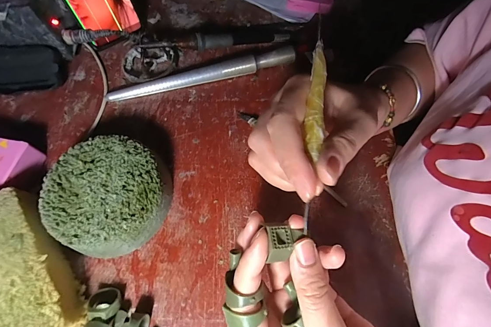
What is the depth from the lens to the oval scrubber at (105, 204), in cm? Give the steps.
Opposite edges: (39, 196), (172, 196)
True size parallel to the image plane ~ 12.7 cm
Size in the image = 172 - 39 = 133 px
Focal length ~ 270 px
Distance = focal length * true size / size in the image = 270 * 12.7 / 133 = 25.8 cm
